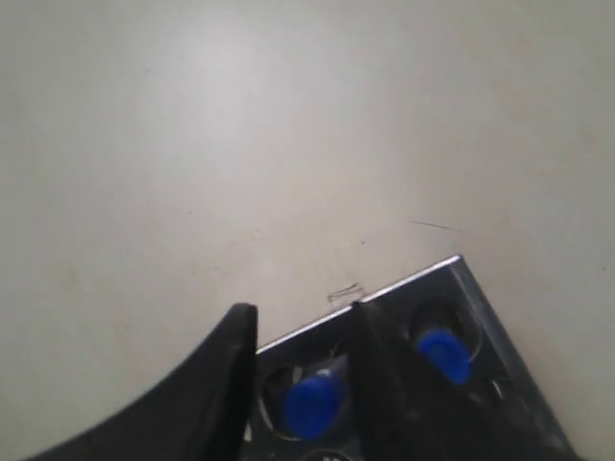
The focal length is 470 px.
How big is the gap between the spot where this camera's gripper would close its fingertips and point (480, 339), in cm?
5.6

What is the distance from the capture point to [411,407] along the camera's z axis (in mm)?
73

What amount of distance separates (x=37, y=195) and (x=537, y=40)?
29.4 centimetres

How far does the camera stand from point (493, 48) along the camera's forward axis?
0.839 ft

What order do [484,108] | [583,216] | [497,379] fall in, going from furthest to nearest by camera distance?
[484,108] → [583,216] → [497,379]

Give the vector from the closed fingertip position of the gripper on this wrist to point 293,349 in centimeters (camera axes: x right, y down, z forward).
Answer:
(-0.3, 1.2, 2.9)

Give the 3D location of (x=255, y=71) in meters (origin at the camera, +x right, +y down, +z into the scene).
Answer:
(-0.030, -0.081, 0.277)

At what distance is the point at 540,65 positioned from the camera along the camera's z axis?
24.9 centimetres

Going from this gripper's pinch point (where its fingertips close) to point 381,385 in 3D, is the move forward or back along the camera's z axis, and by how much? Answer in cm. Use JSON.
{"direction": "back", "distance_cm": 3.6}

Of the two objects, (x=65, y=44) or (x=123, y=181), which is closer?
(x=123, y=181)

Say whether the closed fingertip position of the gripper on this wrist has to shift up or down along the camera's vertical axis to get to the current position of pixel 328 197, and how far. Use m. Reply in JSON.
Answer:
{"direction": "up", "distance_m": 0.039}

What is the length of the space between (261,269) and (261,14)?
0.154m

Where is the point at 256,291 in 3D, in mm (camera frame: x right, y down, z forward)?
(-26, 42, 245)

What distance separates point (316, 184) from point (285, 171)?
19 mm

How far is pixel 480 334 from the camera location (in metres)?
0.140

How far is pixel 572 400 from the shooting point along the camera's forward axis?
20.9cm

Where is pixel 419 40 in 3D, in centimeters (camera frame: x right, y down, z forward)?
(6.3, -9.4, 26.4)

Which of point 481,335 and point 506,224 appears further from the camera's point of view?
point 506,224

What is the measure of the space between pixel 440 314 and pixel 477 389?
23 millimetres

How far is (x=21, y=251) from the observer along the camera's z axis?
0.275 m

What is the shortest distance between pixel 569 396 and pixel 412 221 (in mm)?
102

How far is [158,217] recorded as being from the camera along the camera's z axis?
26.5 centimetres

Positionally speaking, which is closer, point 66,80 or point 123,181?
point 123,181

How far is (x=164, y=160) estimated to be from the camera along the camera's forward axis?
0.273m

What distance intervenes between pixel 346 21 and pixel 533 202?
0.144 m

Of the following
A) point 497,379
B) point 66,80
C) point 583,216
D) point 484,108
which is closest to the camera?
point 497,379

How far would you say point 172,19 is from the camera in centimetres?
29.8
